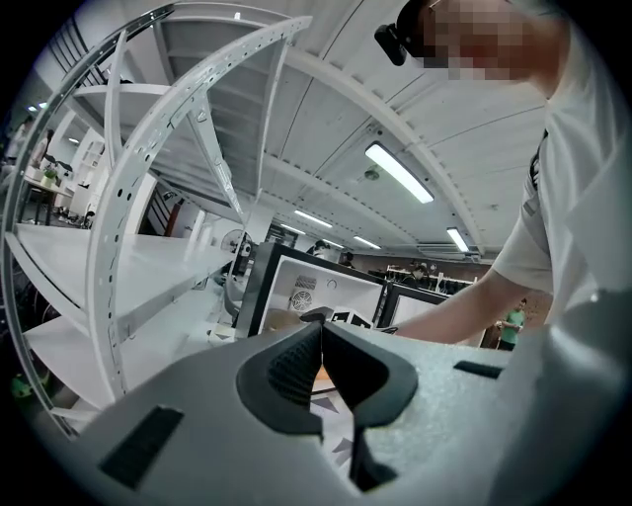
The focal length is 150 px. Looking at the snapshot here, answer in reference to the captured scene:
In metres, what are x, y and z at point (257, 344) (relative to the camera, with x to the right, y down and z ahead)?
(-0.033, 0.051, 0.070)

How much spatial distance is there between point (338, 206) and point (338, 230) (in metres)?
1.088

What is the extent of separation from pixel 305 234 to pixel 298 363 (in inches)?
185.89

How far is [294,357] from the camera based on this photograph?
0.075 metres

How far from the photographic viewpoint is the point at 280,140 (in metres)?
2.057

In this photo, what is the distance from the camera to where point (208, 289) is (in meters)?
1.375

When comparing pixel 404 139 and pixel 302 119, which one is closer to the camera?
pixel 404 139

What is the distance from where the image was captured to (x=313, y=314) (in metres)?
0.373

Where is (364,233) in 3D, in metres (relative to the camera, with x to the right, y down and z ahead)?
(1.540, -0.564, 4.751)

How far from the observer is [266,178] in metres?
3.372

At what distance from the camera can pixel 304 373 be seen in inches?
3.19

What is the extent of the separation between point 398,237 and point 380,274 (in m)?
1.320

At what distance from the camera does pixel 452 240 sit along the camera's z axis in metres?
3.142

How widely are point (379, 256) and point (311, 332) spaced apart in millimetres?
5392

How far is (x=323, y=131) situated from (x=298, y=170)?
1.142 meters

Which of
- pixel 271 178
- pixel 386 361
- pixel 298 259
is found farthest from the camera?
pixel 271 178

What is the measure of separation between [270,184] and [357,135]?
2742 mm

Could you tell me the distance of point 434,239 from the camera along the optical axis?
3.593 m

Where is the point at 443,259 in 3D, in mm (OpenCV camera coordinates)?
(3855, 263, 3771)

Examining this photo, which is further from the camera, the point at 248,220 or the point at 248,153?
the point at 248,220

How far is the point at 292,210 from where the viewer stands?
176.16 inches

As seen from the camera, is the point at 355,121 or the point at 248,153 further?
the point at 355,121

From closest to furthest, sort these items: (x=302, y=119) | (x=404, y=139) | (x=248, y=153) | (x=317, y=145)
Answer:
(x=248, y=153) → (x=404, y=139) → (x=302, y=119) → (x=317, y=145)
